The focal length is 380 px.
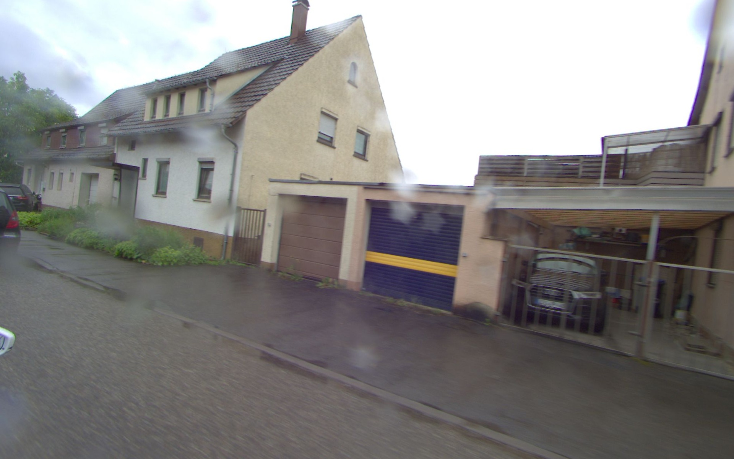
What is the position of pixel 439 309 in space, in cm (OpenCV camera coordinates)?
(154, 144, 816)

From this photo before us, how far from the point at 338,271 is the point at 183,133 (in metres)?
8.51

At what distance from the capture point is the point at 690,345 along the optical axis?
6.80m

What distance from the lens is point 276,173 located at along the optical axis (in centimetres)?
1279

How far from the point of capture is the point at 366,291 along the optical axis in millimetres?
9162

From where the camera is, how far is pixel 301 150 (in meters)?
13.6

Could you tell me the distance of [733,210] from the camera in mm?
5530

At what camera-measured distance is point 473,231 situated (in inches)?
297

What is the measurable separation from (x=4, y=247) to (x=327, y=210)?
272 inches

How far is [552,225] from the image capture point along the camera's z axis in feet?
42.9

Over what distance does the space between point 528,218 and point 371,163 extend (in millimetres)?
8772

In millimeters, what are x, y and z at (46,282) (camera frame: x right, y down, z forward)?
(-5855, 742, 6855)

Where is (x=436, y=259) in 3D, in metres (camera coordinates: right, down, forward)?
(1.48, 0.42, 8.25)

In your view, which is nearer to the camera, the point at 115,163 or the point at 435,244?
the point at 435,244

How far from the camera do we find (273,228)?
1077cm

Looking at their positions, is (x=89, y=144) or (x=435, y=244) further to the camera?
(x=89, y=144)

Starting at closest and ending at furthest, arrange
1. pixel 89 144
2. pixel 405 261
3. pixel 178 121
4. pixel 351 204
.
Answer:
pixel 405 261 < pixel 351 204 < pixel 178 121 < pixel 89 144

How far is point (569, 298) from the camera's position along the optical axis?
700 cm

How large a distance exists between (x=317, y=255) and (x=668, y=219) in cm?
863

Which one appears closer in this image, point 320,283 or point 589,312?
point 589,312

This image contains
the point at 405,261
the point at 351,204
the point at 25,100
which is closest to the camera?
the point at 405,261

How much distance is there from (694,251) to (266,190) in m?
12.5

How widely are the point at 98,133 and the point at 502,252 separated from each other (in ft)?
70.9
